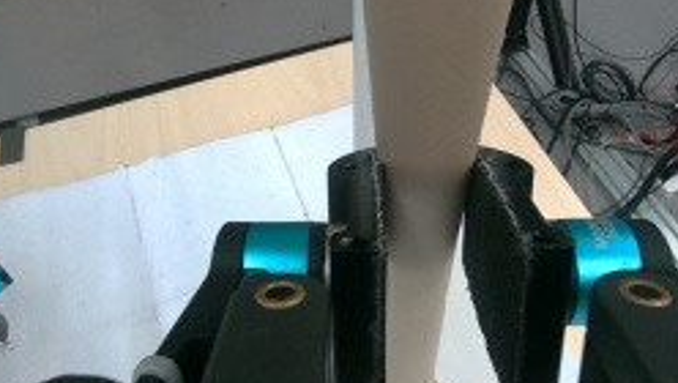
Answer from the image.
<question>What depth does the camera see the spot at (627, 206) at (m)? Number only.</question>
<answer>1.22</answer>
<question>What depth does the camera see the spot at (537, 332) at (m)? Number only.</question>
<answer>0.08</answer>
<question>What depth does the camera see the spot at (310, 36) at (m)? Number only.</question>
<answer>1.59</answer>
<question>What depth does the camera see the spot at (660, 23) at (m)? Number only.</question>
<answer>1.55</answer>
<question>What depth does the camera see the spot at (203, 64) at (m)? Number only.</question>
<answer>1.55</answer>
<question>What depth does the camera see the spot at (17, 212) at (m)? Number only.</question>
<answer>0.49</answer>
